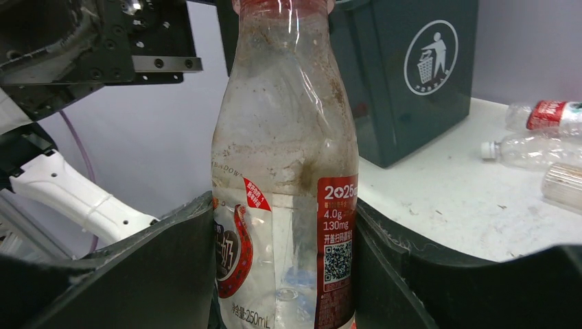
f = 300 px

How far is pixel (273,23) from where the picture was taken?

10.8 centimeters

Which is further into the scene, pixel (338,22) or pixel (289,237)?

pixel (338,22)

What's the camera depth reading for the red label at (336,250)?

10.8 centimeters

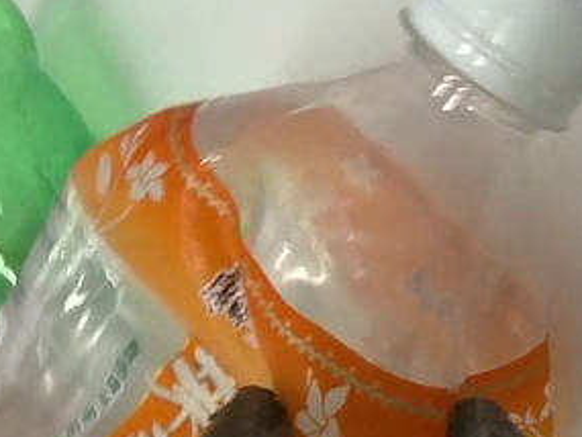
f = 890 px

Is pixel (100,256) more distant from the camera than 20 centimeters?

no

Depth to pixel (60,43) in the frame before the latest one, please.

13.9 centimeters

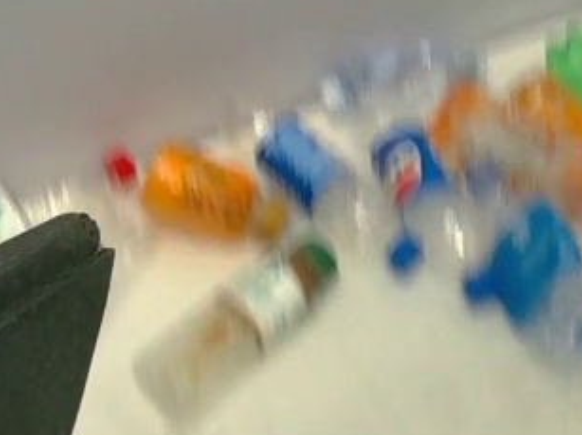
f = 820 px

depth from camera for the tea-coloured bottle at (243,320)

60.6 centimeters

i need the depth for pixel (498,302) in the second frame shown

13.9 centimeters

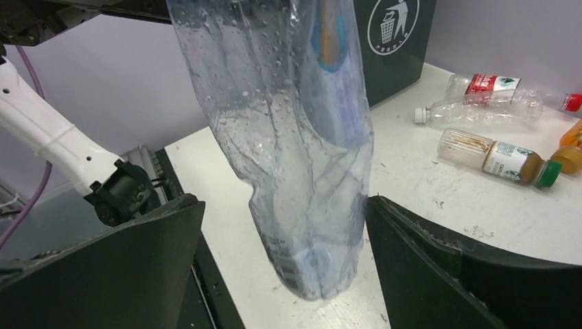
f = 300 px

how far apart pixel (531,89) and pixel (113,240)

71.6 centimeters

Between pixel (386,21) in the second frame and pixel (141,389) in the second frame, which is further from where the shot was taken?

pixel (386,21) in the second frame

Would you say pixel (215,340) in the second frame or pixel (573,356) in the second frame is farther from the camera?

pixel (573,356) in the second frame

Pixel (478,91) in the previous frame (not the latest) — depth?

76.6 centimeters

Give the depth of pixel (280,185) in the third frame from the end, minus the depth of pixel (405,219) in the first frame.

-36.9 centimeters

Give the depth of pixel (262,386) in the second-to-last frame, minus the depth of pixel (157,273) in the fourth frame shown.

52.3 centimeters

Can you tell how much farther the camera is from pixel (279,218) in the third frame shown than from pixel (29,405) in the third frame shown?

56.4 centimeters

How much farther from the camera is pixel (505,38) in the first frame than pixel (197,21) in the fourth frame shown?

52.4 centimeters

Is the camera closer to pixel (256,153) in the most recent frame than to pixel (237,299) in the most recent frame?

yes

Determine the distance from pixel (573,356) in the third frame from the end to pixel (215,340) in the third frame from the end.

7.4 centimeters

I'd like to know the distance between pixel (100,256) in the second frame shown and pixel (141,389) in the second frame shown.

2.6 centimeters

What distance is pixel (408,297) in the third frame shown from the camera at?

66.9 centimeters

